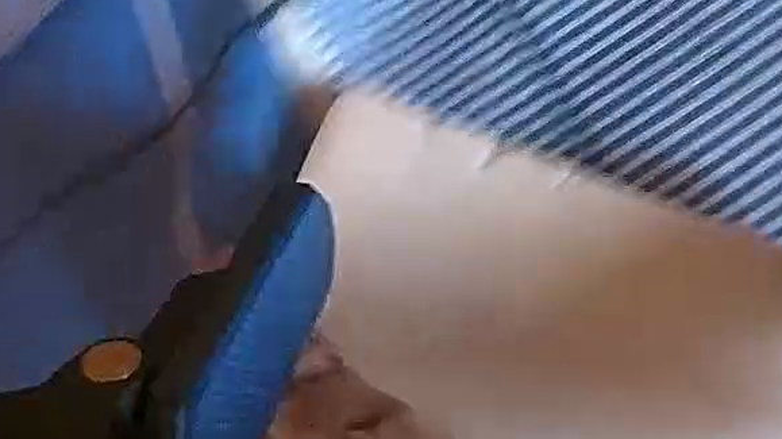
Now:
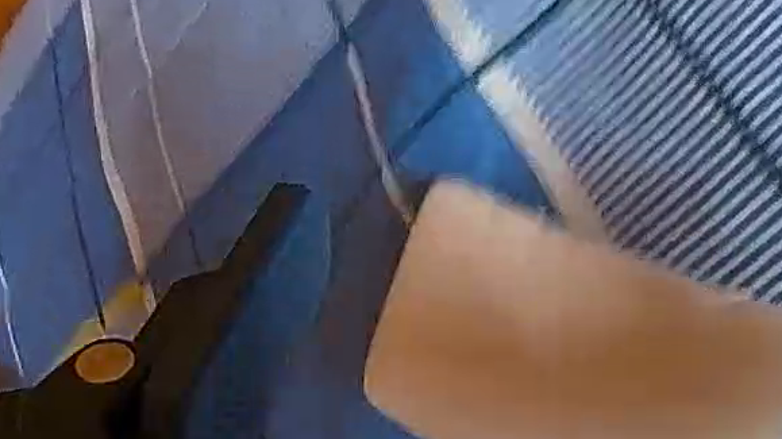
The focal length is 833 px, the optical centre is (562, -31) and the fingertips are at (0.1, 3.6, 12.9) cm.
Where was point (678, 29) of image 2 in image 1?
[522, 4]
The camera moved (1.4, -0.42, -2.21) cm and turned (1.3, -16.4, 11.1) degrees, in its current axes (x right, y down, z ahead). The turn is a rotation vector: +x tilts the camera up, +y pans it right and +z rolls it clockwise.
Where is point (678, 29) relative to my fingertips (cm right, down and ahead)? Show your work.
Match in image 1: (522, 4)
Lens distortion: small
Without the rotation = (522, 4) rotated by (-1.3, 16.4, -11.1) degrees = (773, 8)
Parallax in x = 773 − 678 = 95 px
Pixels from centre = 773 − 562 = 211 px
Depth = (focal length × move right − pixels from centre × move ahead) ÷ parallax = (833 × 1.4 − 211 × (-2.21)) ÷ 95 = (1166.2 − (-466.31)) ÷ 95 = 1632.51 ÷ 95 = 17.2 cm
Right of the camera = (x − centre x) × depth ÷ focal length = (678 − 562) × 17.2 ÷ 833 = 2.4 cm
Down from the camera = (y − centre y) × depth ÷ focal length = (29 − (-31)) × 17.2 ÷ 833 = 1.2 cm
Offset = (right, down, depth) − fingertips = (2.4, 1.2, 17.2) − (0.1, 3.6, 12.9) = (2.3, -2.4, 4.3) cm
If I closed now, would that point be between the fingertips? no
